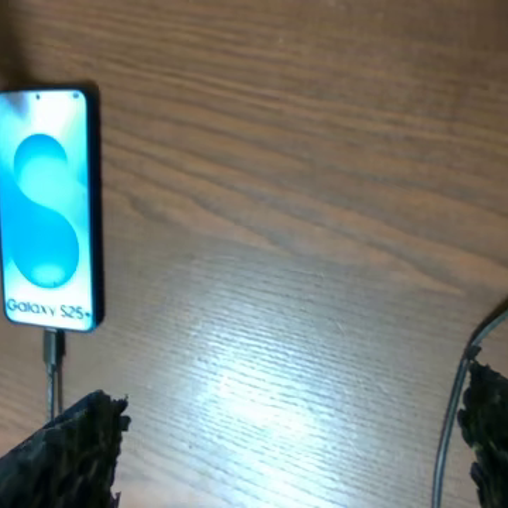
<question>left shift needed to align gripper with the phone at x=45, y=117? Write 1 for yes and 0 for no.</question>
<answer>1</answer>
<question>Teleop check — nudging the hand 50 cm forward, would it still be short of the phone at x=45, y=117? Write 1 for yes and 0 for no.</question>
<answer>0</answer>
